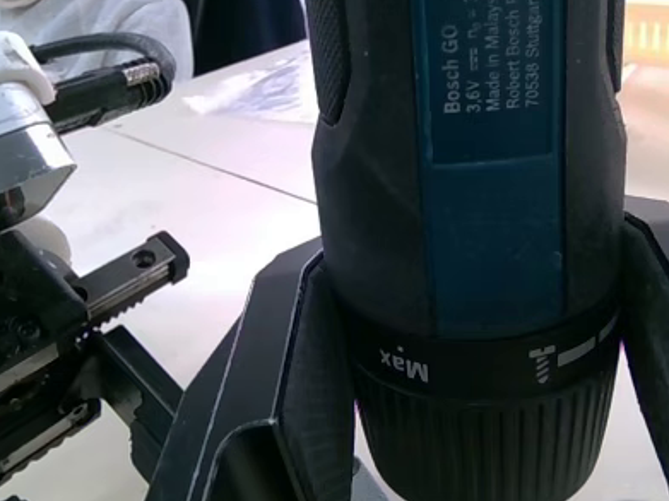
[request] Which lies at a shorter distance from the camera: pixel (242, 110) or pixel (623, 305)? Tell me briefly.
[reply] Between pixel (242, 110) and pixel (623, 305), the one that comes first in depth is pixel (623, 305).
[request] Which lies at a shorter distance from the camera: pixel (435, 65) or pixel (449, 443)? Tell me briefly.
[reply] Between pixel (435, 65) and pixel (449, 443), the one that comes first in depth is pixel (435, 65).
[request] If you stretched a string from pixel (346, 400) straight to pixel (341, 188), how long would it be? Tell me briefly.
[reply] Measured in 3D, the distance from pixel (346, 400) to pixel (341, 188) is 3.0 centimetres.
